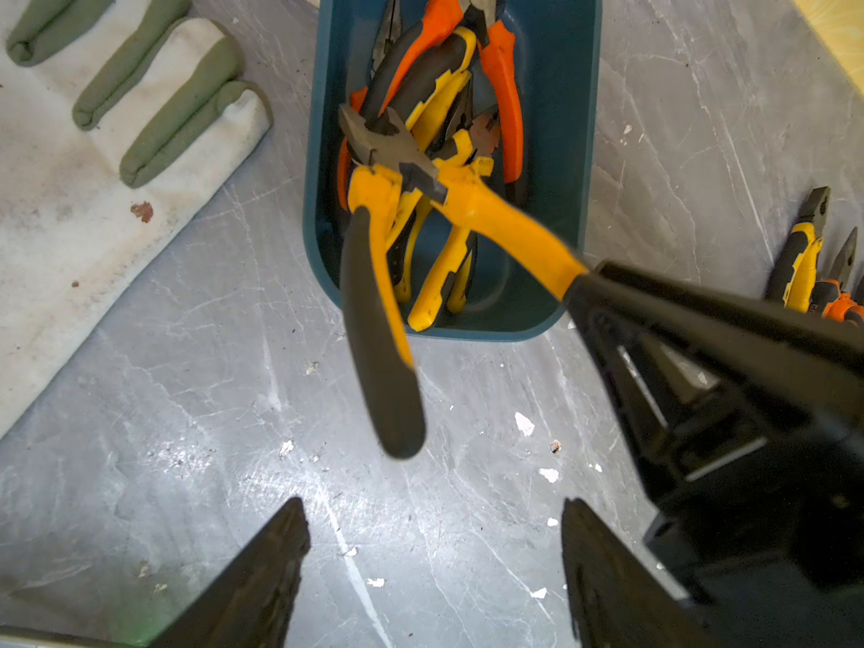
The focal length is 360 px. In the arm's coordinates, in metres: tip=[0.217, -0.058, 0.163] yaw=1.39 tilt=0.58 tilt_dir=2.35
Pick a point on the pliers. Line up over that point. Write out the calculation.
Pliers: pixel (493, 52)
Where the gripper would land: (347, 393)
Offset right in the picture ≈ 0.086 m
Offset up in the picture ≈ 0.204 m
Picture right, in the arm's axes = (cos(yaw), sin(yaw)) = (cos(1.39), sin(1.39)) = (0.180, 0.984)
Picture up, in the arm's axes = (-sin(yaw), cos(yaw)) = (-0.984, 0.180)
Move = offset right · picture right + offset up · picture up = 0.086 · (0.180, 0.984) + 0.204 · (-0.984, 0.180) = (-0.185, 0.121) m
Goal = tip + move = (0.217, -0.058) + (-0.185, 0.121) = (0.032, 0.063) m
Length of the move = √((-0.185)² + 0.121²) = 0.221 m
Already lined up (within 0.02 m)? 0.221 ≥ 0.02, so no
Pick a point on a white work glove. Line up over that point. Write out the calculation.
White work glove: pixel (32, 235)
Where the gripper would land: (347, 393)
Offset right in the picture ≈ -0.155 m
Offset up in the picture ≈ 0.088 m
Picture right, in the arm's axes = (cos(yaw), sin(yaw)) = (cos(1.39), sin(1.39)) = (0.180, 0.984)
Picture up, in the arm's axes = (-sin(yaw), cos(yaw)) = (-0.984, 0.180)
Move = offset right · picture right + offset up · picture up = -0.155 · (0.180, 0.984) + 0.088 · (-0.984, 0.180) = (-0.114, -0.137) m
Goal = tip + move = (0.217, -0.058) + (-0.114, -0.137) = (0.103, -0.195) m
Length of the move = √((-0.114)² + (-0.137)²) = 0.178 m
Already lined up (within 0.02 m)? 0.178 ≥ 0.02, so no
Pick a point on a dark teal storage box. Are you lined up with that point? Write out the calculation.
Dark teal storage box: pixel (568, 100)
Where the gripper would land: (347, 393)
Offset right in the picture ≈ 0.133 m
Offset up in the picture ≈ 0.178 m
Picture right, in the arm's axes = (cos(yaw), sin(yaw)) = (cos(1.39), sin(1.39)) = (0.180, 0.984)
Picture up, in the arm's axes = (-sin(yaw), cos(yaw)) = (-0.984, 0.180)
Move = offset right · picture right + offset up · picture up = 0.133 · (0.180, 0.984) + 0.178 · (-0.984, 0.180) = (-0.151, 0.163) m
Goal = tip + move = (0.217, -0.058) + (-0.151, 0.163) = (0.066, 0.105) m
Length of the move = √((-0.151)² + 0.163²) = 0.222 m
Lined up (within 0.02 m)? 0.222 ≥ 0.02, so no
